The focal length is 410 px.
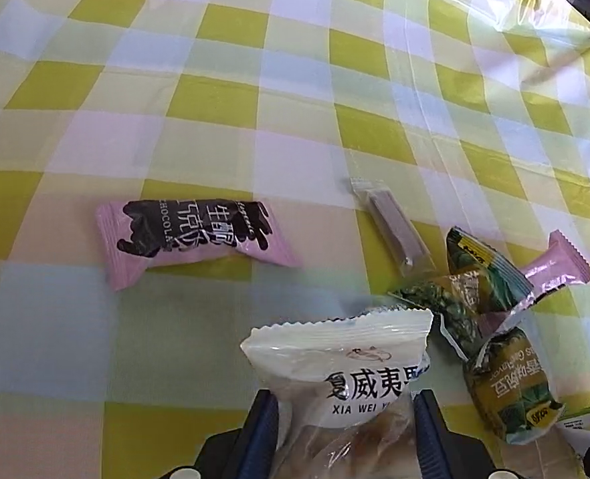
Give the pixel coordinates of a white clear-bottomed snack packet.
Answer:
(345, 385)

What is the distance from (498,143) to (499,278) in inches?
8.27

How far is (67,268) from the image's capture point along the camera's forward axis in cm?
15.8

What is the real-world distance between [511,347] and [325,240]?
4.16 inches

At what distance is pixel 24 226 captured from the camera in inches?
6.47

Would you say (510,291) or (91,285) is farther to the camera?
(510,291)

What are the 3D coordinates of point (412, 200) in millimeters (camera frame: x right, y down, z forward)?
(73, -25, 250)

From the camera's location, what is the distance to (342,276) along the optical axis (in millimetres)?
196

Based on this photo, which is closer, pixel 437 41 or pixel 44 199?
pixel 44 199

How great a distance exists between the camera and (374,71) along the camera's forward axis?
1.124ft

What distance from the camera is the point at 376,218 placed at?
0.222 meters

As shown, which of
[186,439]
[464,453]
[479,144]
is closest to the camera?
[464,453]

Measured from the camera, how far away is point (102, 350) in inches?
5.57

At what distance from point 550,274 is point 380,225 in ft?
0.333

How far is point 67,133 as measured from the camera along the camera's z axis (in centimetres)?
20.7

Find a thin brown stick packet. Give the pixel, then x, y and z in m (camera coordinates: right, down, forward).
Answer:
(395,228), at (0.052, -0.006, 0.211)

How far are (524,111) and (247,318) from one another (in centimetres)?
38.3

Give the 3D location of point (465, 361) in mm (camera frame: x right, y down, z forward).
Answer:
(78, 55, 170)

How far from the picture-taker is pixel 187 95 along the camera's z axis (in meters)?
0.255
